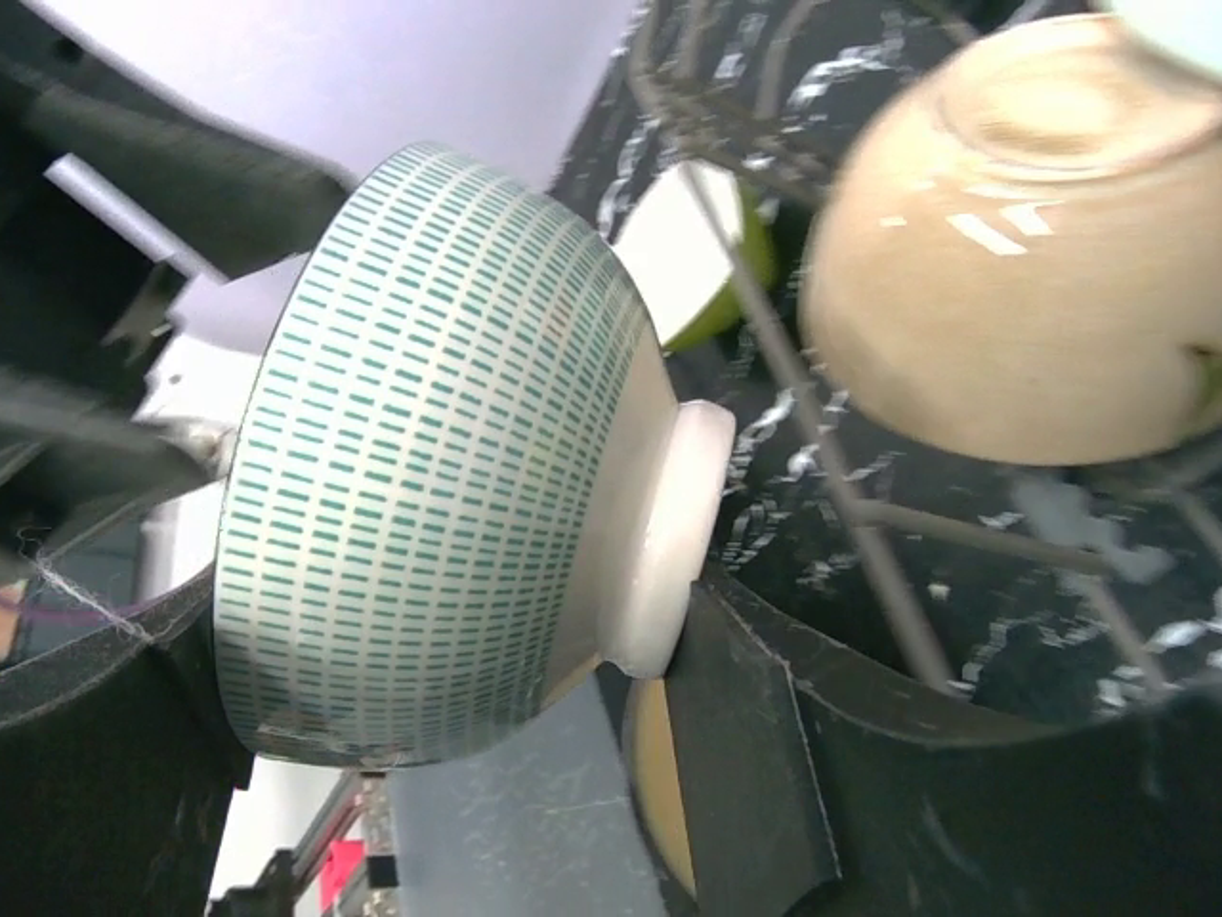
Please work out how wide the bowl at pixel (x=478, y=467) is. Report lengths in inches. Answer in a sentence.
Measured across, the bowl at pixel (x=478, y=467) comes to 2.7 inches.
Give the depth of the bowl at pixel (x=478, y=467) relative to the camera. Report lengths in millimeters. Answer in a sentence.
In this image, the depth of the bowl at pixel (x=478, y=467) is roughly 107 millimeters.
